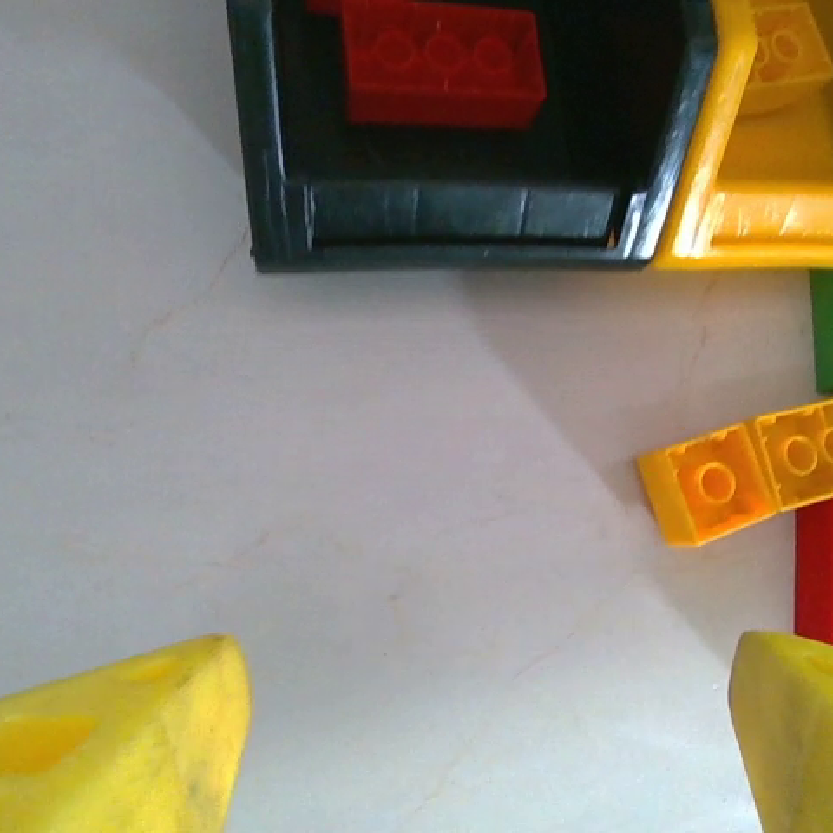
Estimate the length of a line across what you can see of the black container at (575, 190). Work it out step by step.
Real size ≈ 11.9 cm
Edge pixels: (242, 135), (691, 135)
Size in the image = 691 - 242 = 449 px
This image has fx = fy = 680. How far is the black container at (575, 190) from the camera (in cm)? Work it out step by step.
Depth = focal length · real size / size in the image = 680 · 11.9 / 449 = 18.0 cm
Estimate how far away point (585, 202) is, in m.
0.198
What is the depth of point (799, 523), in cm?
24.3
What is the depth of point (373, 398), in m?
0.215
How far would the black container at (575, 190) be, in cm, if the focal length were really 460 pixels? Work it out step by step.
Depth = focal length · real size / size in the image = 460 · 11.9 / 449 = 12.2 cm
